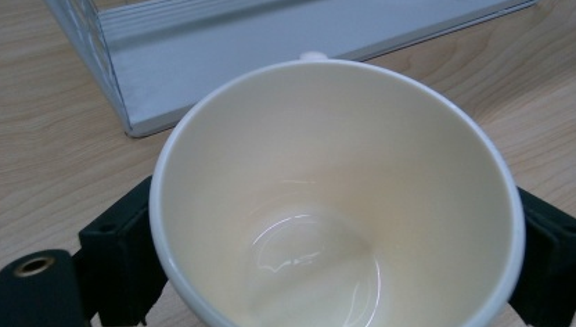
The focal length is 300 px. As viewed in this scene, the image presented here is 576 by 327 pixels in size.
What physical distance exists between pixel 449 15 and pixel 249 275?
269 millimetres

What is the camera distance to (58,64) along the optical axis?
0.239 m

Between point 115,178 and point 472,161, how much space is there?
17.9cm

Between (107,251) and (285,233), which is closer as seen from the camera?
(107,251)

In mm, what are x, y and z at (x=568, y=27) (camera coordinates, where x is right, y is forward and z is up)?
(261, 278, 127)

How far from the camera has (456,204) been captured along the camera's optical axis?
8.2cm

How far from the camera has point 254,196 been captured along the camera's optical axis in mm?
111

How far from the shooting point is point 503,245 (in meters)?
0.065

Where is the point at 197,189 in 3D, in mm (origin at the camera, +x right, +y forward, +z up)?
(-26, 85, -7)

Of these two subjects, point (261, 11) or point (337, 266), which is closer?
point (337, 266)

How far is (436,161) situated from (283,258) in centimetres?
6.8

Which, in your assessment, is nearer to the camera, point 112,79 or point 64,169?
point 64,169

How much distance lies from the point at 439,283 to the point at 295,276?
2.09 inches

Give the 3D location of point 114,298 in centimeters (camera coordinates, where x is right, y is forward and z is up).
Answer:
(-3.8, 6.6, -3.0)

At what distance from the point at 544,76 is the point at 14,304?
0.323 m

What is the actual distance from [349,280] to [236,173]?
0.059m

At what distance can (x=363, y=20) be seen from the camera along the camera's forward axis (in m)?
0.252

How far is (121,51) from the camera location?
224 millimetres

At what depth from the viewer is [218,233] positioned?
0.096m

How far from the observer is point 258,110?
0.306ft

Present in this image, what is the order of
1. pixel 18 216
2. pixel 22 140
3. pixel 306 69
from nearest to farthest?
pixel 306 69
pixel 18 216
pixel 22 140

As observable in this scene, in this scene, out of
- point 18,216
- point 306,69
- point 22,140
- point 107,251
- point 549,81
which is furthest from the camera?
point 549,81

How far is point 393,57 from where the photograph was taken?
248mm
